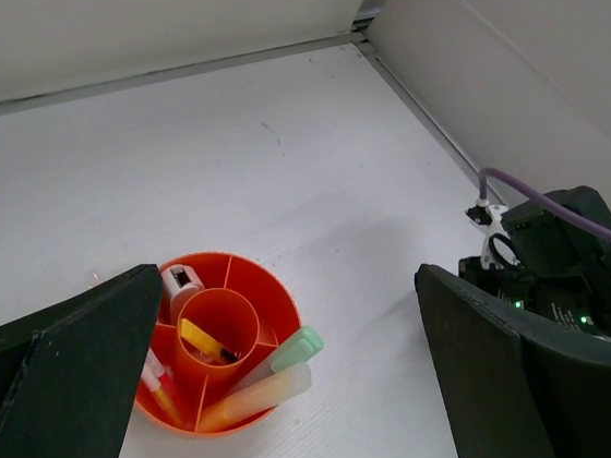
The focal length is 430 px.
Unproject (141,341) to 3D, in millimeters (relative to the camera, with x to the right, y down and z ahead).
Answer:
(-51, 35, 133)

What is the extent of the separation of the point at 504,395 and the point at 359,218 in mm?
488

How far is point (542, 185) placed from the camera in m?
0.676

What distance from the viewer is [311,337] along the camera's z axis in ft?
1.087

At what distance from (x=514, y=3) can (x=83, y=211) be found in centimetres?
65.7

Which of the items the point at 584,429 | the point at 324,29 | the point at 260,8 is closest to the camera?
the point at 584,429

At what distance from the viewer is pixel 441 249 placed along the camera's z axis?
23.21 inches

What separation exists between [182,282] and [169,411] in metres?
0.102

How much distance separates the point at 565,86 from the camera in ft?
2.014

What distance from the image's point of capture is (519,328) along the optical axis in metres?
0.086

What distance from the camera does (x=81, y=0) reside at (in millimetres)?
458

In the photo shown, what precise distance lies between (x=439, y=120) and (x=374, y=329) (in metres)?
0.454

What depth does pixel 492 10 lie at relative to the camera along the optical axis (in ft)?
2.156

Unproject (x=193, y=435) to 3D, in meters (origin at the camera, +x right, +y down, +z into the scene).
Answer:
(-0.080, 0.147, 0.303)

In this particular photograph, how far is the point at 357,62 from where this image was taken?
2.430 ft

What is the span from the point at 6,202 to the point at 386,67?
65.1 cm

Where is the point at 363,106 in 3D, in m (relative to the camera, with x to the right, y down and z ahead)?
(0.094, -0.198, 0.687)

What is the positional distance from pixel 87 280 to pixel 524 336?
42.8 cm

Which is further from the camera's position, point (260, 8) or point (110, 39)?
point (260, 8)

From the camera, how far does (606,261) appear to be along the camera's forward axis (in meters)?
0.307

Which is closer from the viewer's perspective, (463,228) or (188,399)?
(188,399)

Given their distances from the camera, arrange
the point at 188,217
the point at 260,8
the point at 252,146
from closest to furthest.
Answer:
the point at 188,217 < the point at 252,146 < the point at 260,8

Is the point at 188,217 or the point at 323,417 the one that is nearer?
the point at 323,417
